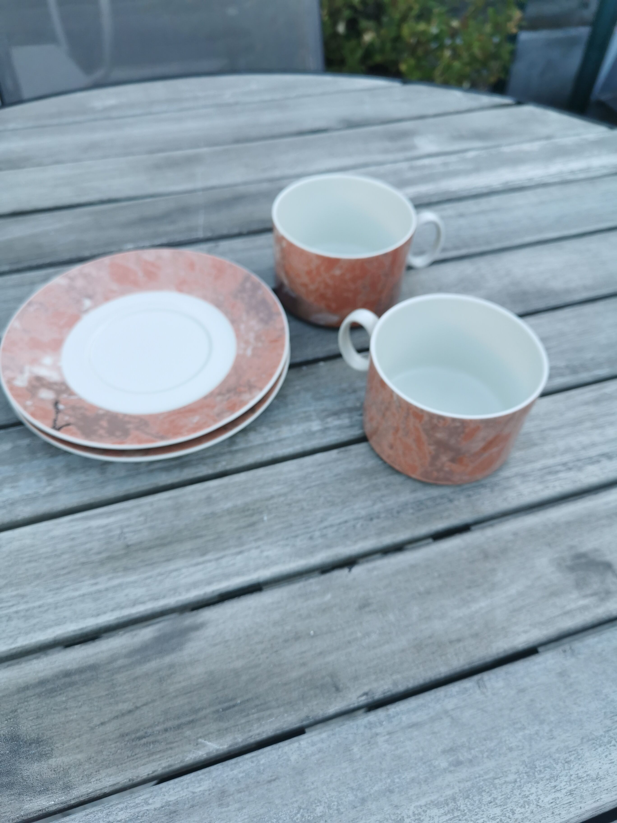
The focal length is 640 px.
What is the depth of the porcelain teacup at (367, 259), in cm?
39.6
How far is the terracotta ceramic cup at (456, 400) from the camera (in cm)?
33.0
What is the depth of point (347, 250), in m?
0.368
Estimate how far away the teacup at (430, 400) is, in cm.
33.0
